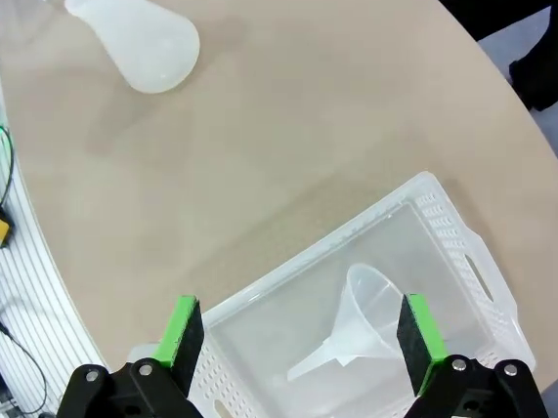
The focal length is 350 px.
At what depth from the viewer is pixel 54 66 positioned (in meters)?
0.440

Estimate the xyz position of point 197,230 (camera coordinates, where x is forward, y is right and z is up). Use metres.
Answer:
(0.381, -0.089, -0.024)

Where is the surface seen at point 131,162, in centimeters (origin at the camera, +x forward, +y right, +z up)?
(40.1, -17.8, 5.6)

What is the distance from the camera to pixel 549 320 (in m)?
0.301

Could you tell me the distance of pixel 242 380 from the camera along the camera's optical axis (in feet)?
1.192

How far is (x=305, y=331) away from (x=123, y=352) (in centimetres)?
23.3

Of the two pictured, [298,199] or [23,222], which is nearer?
[298,199]

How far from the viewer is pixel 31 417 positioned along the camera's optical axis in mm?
593

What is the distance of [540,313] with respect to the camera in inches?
11.99

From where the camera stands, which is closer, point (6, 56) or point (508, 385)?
point (508, 385)

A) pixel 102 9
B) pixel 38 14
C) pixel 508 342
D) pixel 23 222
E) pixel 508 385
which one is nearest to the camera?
pixel 508 385

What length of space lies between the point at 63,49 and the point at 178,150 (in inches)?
11.45

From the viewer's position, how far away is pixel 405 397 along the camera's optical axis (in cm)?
32.9

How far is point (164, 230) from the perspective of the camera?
1.275 ft

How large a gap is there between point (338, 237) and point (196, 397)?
19.8cm

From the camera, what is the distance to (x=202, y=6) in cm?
39.4

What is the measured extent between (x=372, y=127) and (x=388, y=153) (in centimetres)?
3.2

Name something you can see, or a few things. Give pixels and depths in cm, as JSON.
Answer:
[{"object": "funnel", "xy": [362, 313], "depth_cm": 34.2}]
